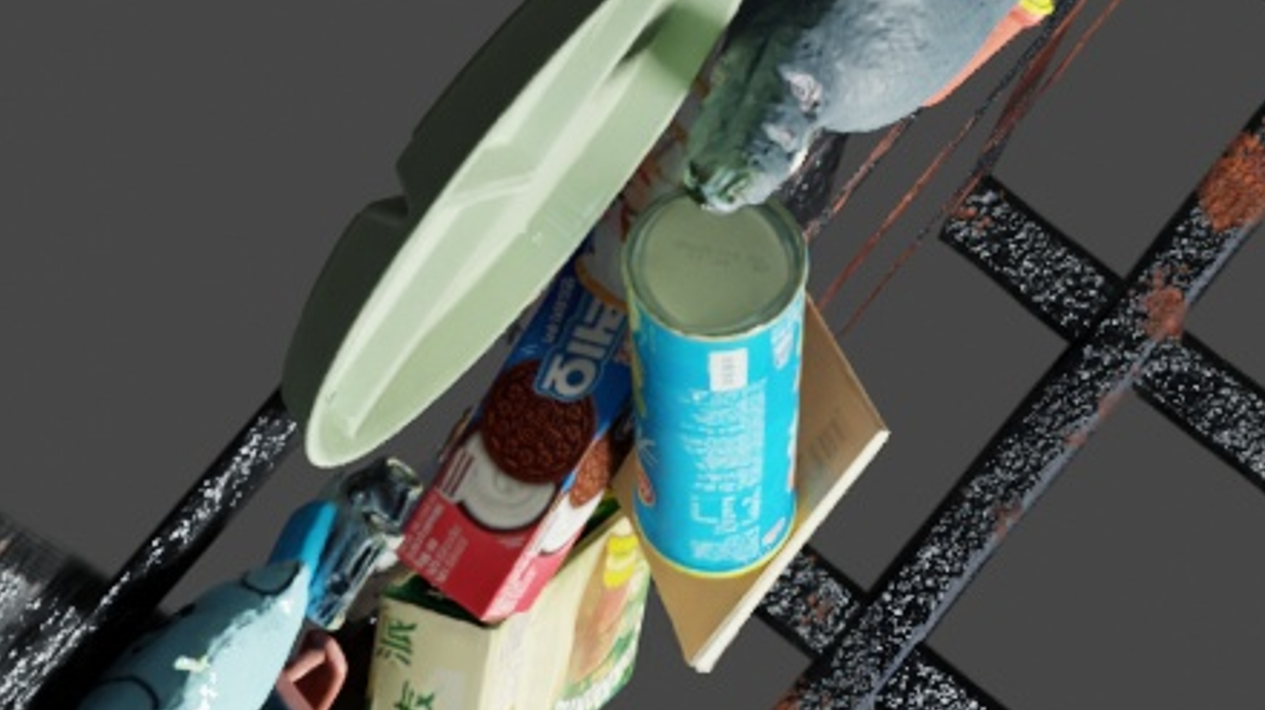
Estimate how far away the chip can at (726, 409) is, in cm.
106.7
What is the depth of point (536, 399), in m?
1.105
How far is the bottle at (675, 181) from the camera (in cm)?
105.6
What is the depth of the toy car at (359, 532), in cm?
103.9
